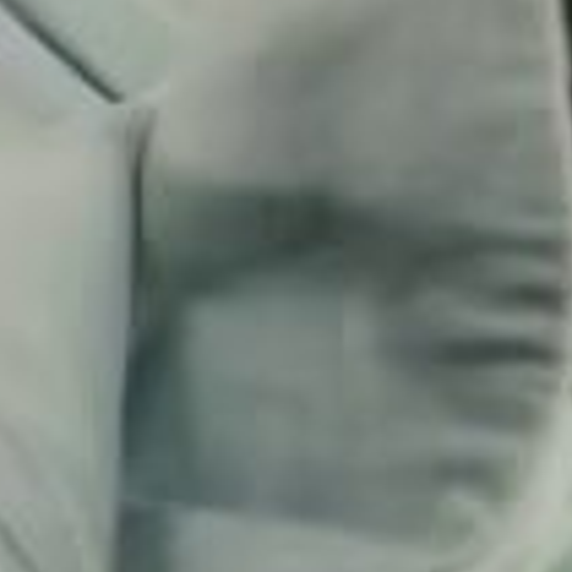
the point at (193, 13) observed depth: 15 in
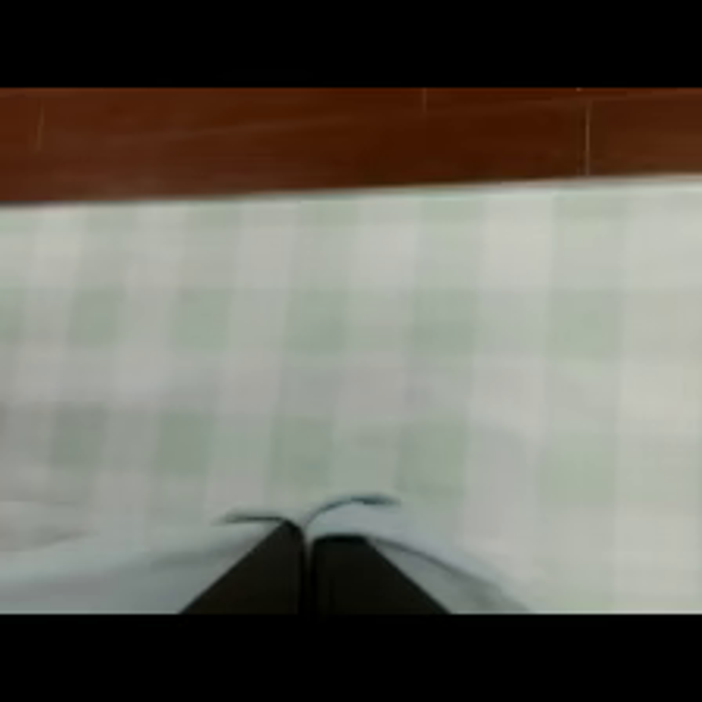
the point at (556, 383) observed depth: 16 in
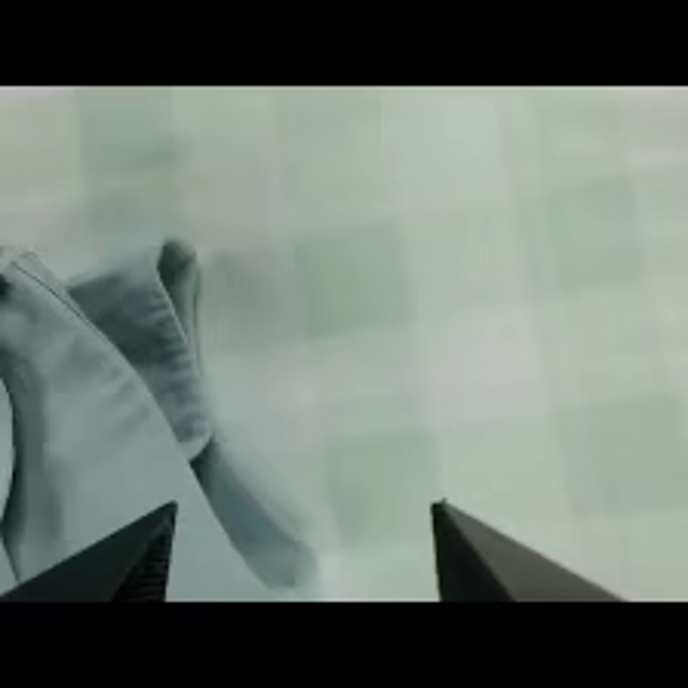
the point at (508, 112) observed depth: 11 in
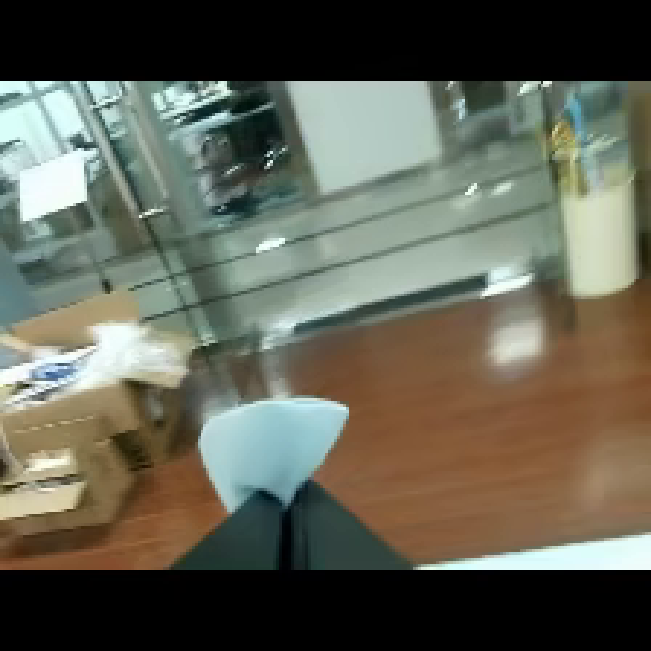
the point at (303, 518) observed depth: 6 in
